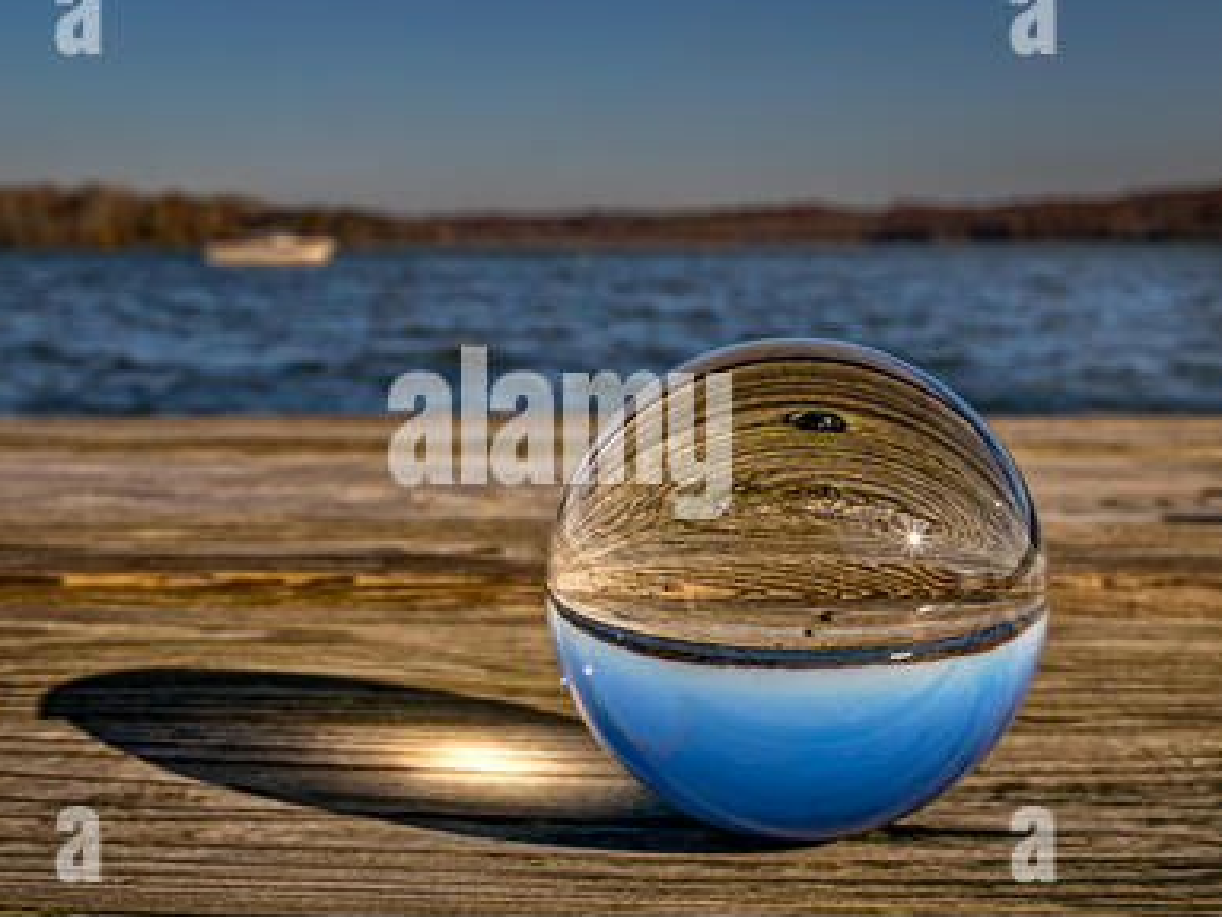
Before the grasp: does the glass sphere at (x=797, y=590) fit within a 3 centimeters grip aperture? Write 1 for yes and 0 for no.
0
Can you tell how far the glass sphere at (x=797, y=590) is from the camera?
It's about 0.269 meters away.
